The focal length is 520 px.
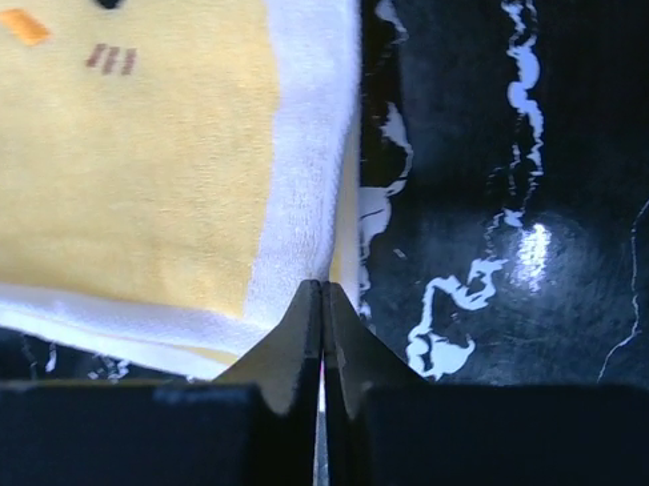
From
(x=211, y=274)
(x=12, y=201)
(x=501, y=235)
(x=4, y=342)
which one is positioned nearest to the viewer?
(x=501, y=235)

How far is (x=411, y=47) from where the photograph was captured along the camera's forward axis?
0.147 m

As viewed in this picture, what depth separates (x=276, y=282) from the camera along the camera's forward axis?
0.180m

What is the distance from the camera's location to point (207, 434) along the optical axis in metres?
0.033

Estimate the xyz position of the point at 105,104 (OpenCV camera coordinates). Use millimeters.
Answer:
(-78, -50, 185)

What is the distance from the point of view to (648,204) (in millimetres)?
141

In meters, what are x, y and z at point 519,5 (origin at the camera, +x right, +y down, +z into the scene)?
(0.050, -0.061, 0.132)

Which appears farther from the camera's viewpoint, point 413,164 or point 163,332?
point 163,332

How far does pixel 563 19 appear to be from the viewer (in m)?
0.129

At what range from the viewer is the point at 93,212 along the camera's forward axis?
203mm

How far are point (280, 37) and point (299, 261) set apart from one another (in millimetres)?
70

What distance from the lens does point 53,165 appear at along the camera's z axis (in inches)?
8.01

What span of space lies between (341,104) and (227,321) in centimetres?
9.2

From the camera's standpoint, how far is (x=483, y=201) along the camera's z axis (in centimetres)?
15.9

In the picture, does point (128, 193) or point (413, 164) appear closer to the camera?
point (413, 164)

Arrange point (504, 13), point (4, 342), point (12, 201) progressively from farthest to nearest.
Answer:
point (4, 342)
point (12, 201)
point (504, 13)

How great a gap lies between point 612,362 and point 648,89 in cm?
8.6

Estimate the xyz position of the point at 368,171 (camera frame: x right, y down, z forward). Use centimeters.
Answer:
(1.4, -2.3, 17.0)

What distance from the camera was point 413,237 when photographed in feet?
0.571

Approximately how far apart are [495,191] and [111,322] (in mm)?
151

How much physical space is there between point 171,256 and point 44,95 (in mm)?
78

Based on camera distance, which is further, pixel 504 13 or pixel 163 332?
pixel 163 332

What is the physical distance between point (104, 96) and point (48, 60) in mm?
27
